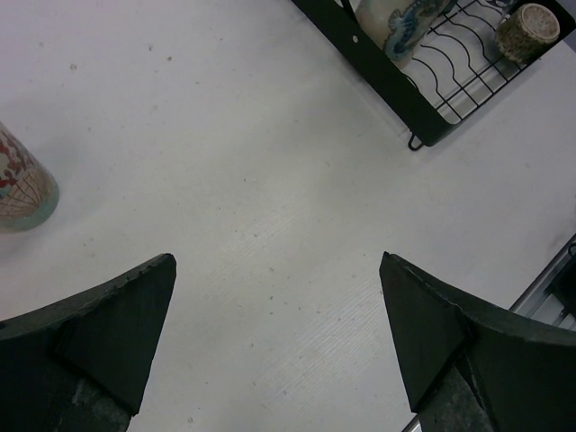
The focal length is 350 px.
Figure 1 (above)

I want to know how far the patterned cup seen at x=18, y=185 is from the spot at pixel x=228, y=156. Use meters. 0.196
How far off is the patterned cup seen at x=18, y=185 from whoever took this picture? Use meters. 0.285
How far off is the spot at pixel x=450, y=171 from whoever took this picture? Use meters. 0.449
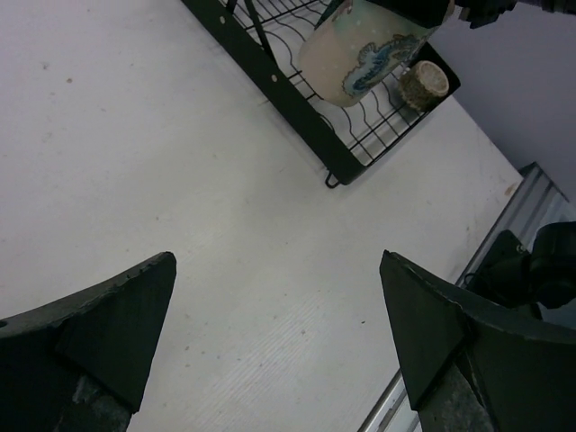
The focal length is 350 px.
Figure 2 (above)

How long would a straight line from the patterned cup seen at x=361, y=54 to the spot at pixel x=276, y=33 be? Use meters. 0.233
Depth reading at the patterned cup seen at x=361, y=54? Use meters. 0.327
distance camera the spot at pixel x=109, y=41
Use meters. 0.410
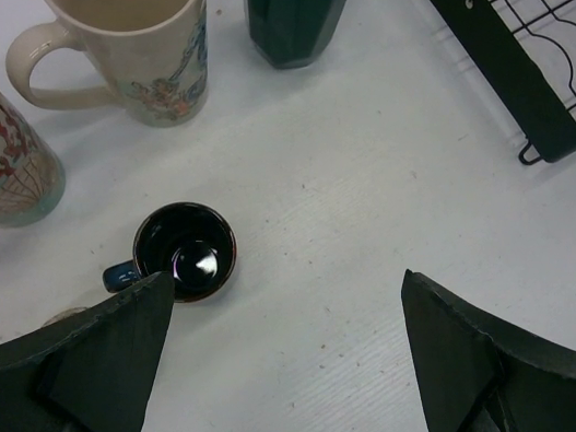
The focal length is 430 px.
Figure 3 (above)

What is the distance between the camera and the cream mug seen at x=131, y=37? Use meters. 0.238
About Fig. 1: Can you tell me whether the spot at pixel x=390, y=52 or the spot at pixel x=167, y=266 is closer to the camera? spot at pixel x=167, y=266
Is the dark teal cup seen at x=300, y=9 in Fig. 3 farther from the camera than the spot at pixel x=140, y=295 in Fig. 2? Yes.
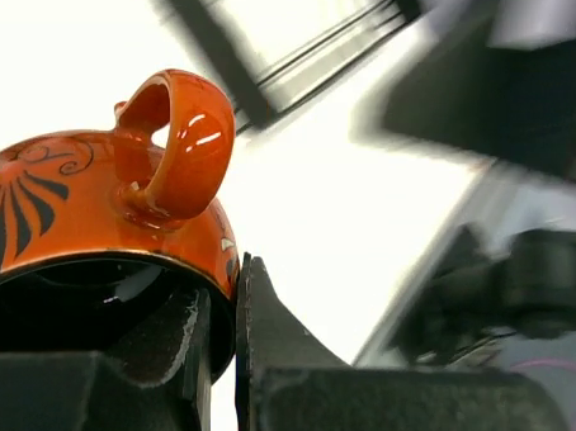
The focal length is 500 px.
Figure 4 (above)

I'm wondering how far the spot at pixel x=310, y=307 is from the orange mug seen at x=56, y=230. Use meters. 0.338
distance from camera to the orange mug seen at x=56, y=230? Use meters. 0.096
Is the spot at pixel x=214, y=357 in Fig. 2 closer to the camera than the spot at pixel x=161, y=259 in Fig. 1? No.
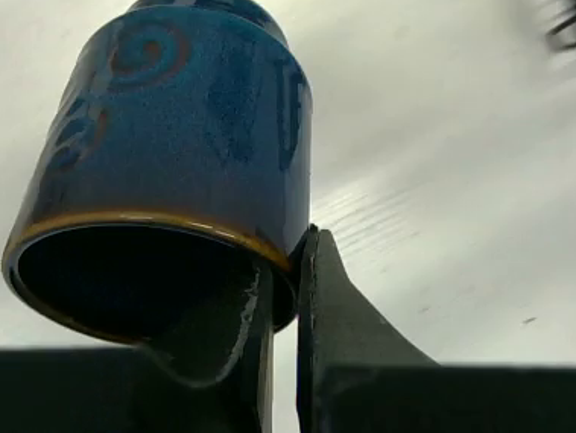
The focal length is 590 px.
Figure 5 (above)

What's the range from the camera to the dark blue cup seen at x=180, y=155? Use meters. 0.120
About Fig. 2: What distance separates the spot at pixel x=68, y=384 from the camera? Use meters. 0.082
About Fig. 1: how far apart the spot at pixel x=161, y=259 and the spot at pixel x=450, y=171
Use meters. 0.408
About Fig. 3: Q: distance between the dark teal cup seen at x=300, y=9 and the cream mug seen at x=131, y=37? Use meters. 0.121
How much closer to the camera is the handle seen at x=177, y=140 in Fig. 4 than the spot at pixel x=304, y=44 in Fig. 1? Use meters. 0.376
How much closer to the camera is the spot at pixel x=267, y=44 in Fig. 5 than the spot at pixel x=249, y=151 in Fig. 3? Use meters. 0.222
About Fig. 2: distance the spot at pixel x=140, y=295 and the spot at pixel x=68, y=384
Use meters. 0.039
